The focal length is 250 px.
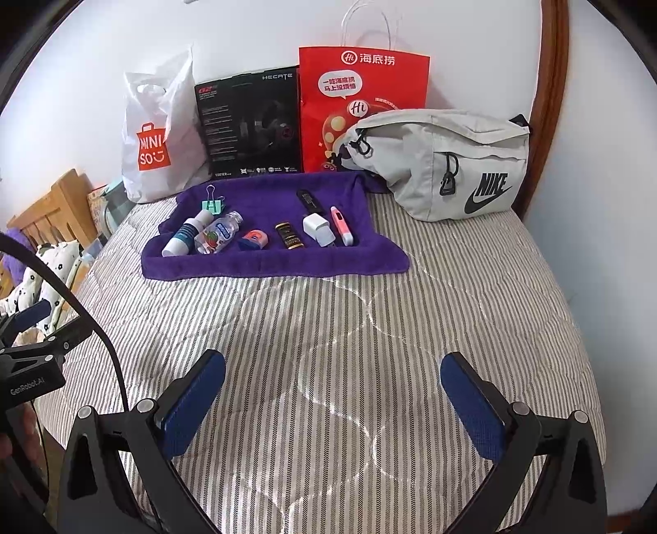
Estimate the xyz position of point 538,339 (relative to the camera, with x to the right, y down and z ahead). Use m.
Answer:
(0.277, 0.080, 0.252)

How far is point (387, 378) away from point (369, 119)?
35.8cm

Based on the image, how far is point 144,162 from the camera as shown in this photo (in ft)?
1.227

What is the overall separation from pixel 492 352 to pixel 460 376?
21.2 centimetres

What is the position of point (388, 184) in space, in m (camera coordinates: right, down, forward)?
(0.094, -0.164, 0.403)

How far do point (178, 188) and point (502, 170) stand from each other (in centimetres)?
65.7

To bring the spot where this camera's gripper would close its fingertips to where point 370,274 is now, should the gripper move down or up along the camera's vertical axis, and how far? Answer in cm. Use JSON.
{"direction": "up", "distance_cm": 4.5}

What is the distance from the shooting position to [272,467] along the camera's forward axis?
177 millimetres

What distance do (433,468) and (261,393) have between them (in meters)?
0.182

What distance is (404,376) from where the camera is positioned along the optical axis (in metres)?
0.235

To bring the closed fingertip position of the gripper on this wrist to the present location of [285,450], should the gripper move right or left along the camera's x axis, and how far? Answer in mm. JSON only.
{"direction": "left", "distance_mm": 45}

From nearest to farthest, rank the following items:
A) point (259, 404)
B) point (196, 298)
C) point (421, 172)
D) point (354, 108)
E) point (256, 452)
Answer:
point (256, 452), point (259, 404), point (196, 298), point (421, 172), point (354, 108)

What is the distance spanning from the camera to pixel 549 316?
0.898 ft

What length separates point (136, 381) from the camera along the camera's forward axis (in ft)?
0.717

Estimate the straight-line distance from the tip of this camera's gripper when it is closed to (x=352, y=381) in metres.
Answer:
0.122

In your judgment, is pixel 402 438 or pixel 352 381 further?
pixel 352 381

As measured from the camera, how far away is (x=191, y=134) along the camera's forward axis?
0.396m

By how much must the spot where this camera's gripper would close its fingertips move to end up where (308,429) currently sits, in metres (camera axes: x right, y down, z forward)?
(-0.024, 0.100, 0.073)

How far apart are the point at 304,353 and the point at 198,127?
488 mm

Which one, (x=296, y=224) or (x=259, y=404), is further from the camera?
(x=296, y=224)

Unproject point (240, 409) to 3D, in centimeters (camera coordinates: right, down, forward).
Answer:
(-9.2, 12.6, 21.2)

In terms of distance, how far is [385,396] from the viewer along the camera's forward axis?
0.728 feet

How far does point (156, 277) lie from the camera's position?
314 millimetres

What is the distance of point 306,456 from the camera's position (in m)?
0.186

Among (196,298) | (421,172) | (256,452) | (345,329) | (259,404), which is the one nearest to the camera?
(256,452)

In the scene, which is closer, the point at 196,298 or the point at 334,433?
the point at 334,433

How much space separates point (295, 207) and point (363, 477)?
395 mm
